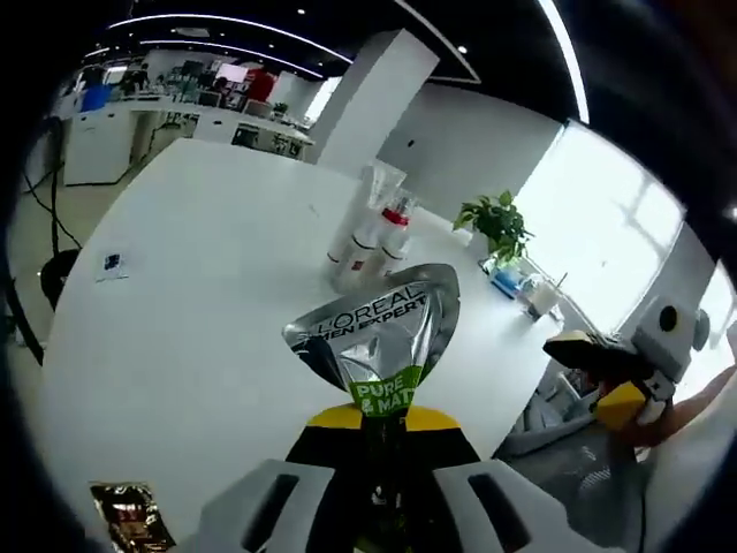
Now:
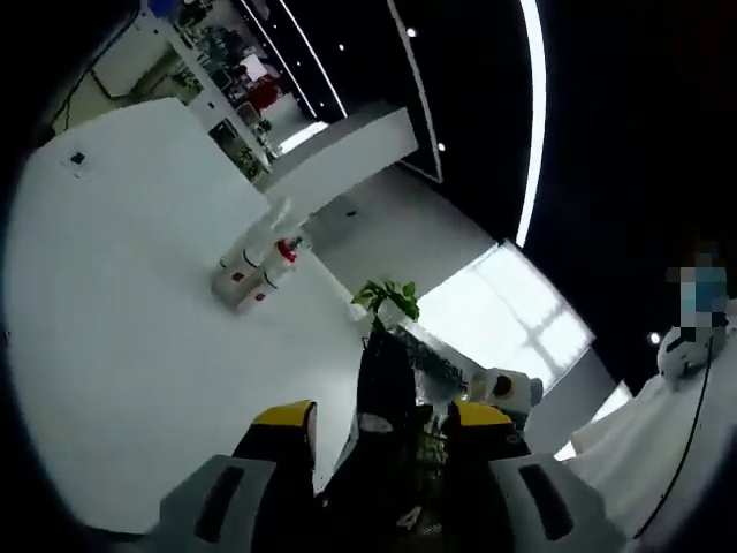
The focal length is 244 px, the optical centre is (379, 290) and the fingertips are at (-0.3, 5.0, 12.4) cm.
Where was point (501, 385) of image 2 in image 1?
[666, 318]
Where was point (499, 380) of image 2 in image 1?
[663, 312]
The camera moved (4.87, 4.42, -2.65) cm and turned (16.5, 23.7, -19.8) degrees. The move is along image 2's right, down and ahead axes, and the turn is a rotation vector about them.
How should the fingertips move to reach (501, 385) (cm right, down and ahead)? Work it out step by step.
Same point in image 1: (666, 318)
Lens distortion: too large to triangulate
Estimated depth ≈ 21.8 cm
Right of the camera ≈ 12.8 cm
Down from the camera ≈ 9.9 cm
Offset = (right, down, depth) - fingertips = (12.8, 9.9, 21.8) - (-0.3, 5.0, 12.4) = (13.1, 4.9, 9.4) cm
Between the fingers? no
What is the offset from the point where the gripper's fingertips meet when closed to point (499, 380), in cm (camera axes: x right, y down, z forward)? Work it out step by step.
Same point in image 1: (663, 312)
Lens distortion: too large to triangulate
Estimated depth ≈ 22.2 cm
Right of the camera ≈ 12.6 cm
Down from the camera ≈ 9.4 cm
Offset = (right, down, depth) - fingertips = (12.6, 9.4, 22.2) - (-0.3, 5.0, 12.4) = (12.9, 4.4, 9.8) cm
Between the fingers? no
